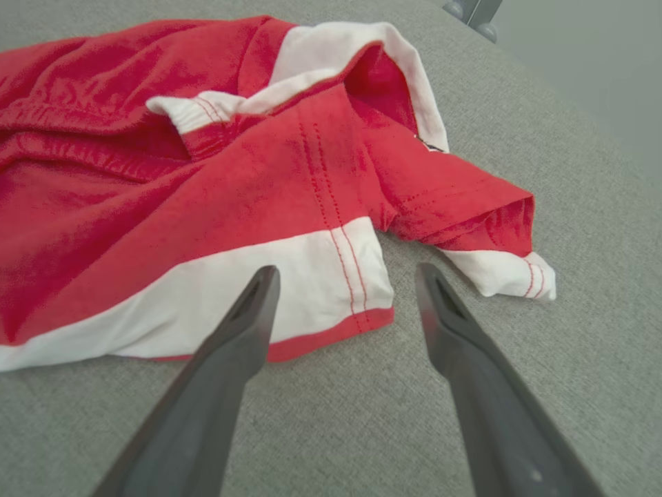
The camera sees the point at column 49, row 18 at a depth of 19.6 cm.
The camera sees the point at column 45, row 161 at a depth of 14.4 cm.
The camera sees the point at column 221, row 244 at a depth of 12.5 cm.
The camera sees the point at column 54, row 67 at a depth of 14.3 cm.
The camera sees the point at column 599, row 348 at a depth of 17.0 cm.
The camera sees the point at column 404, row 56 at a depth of 15.9 cm.
